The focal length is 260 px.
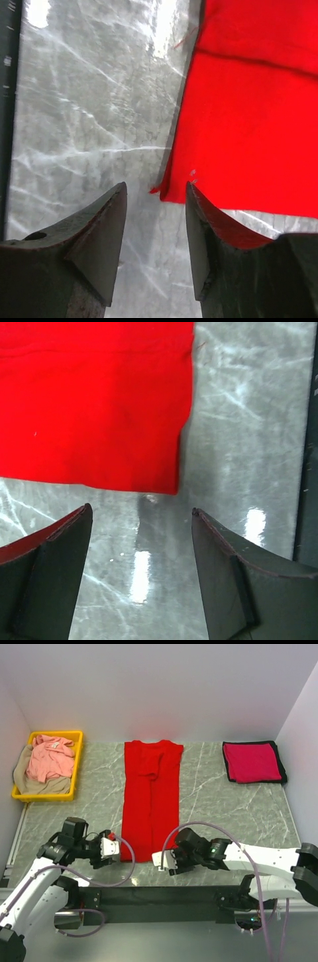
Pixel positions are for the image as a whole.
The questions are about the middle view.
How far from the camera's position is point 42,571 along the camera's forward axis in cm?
8.4

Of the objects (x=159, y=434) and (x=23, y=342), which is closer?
(x=159, y=434)

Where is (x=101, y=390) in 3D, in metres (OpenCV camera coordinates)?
(-0.049, -0.078, 0.221)

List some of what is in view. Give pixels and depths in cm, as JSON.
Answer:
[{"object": "red t-shirt", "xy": [73, 401], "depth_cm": 22.5}]

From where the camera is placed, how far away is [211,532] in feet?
0.345

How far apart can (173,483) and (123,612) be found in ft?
0.377

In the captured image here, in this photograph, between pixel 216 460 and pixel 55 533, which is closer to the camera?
pixel 55 533

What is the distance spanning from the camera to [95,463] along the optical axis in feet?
0.721

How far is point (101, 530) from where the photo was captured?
21.8 centimetres

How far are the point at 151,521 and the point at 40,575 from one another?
5.26 inches

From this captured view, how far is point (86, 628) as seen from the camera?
0.216 metres

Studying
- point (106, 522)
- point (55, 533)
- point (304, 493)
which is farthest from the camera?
point (106, 522)

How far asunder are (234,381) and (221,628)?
0.587 ft

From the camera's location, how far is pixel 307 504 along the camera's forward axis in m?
0.192

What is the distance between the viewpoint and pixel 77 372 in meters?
0.225

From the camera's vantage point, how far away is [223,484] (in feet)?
0.670

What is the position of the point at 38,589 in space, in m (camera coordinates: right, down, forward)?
(-0.039, 0.035, 0.081)

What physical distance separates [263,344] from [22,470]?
0.751 ft
